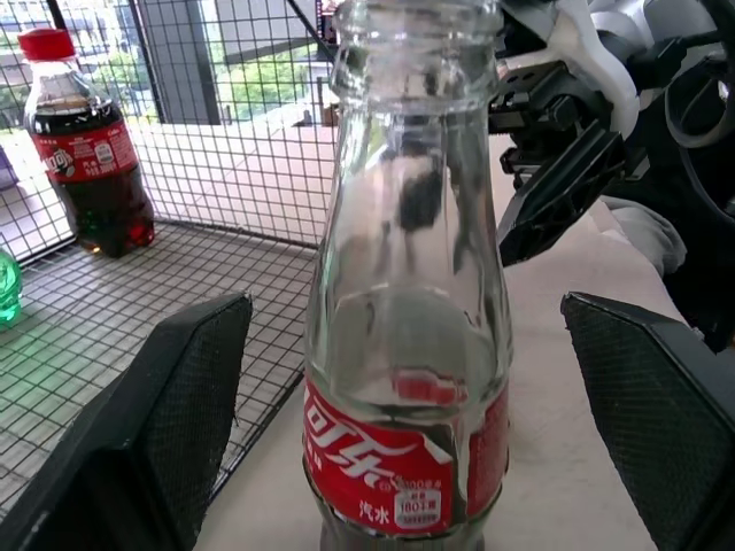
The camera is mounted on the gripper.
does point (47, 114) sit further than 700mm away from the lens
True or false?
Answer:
False.
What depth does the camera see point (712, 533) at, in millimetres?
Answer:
61mm.
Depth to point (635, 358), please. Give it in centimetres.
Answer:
7.5cm.
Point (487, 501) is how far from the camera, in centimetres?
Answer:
11.3cm.
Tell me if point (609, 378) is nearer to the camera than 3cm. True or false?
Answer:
False.
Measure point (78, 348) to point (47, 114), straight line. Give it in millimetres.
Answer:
157mm.
